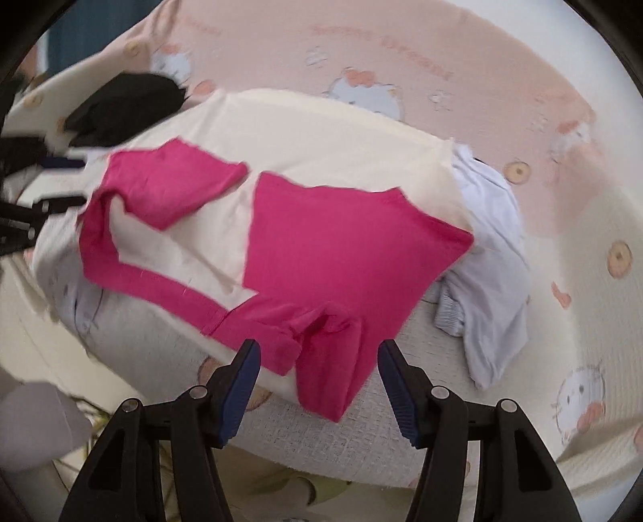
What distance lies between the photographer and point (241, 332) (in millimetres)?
156

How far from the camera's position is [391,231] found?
9.61 inches

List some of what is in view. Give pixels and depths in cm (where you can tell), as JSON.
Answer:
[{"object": "bed sheet", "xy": [402, 52]}, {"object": "black garment", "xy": [125, 104]}, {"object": "cream cloth", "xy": [322, 132], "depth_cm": 35.5}, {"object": "bright pink garment", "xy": [342, 249], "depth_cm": 22.4}, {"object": "pale lavender garment", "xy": [482, 261], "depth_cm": 21.6}]

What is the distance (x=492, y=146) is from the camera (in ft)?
1.388

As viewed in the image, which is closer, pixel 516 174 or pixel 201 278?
pixel 201 278

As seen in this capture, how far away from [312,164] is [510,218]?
0.283 metres

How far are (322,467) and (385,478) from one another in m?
0.049

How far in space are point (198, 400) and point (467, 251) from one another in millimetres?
258

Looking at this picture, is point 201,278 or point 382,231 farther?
point 382,231

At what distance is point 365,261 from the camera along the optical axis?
0.719 ft

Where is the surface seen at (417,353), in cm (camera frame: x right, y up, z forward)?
(8.1, -6.4, 18.8)

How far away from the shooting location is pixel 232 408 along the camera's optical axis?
74 mm

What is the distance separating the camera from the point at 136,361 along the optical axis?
0.486 ft

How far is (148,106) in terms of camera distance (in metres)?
0.302

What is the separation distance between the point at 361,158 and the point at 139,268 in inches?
12.56

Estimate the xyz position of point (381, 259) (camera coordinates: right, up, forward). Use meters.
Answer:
(0.055, 0.015, 0.221)

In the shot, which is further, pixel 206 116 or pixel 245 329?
pixel 206 116

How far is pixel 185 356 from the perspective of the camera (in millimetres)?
159
